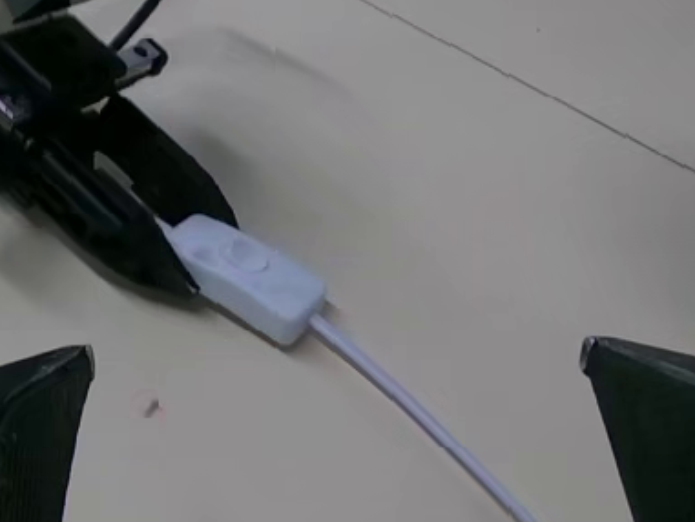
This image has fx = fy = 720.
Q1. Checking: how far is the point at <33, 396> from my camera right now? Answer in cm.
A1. 7.7 cm

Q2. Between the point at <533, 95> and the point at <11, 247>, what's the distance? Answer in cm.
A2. 23.6 cm

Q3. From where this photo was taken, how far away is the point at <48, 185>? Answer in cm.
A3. 23.6 cm

